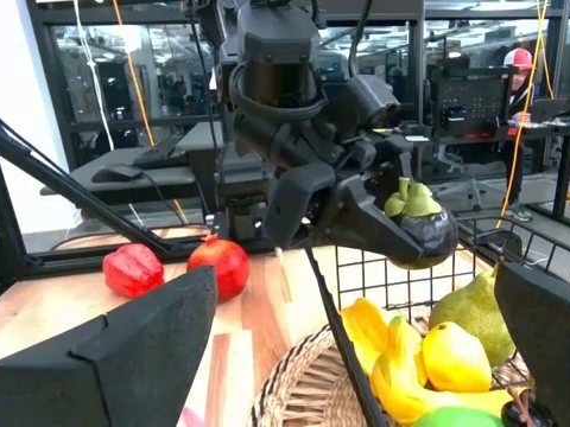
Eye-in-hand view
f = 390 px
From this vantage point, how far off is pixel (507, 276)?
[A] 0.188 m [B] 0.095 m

B

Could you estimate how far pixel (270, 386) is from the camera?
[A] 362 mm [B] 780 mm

A

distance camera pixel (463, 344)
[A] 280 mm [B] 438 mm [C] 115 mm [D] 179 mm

A

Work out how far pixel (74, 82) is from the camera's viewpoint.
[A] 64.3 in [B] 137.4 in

B

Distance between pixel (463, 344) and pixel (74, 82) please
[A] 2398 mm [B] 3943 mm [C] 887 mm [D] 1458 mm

B

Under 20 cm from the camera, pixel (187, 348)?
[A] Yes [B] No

A

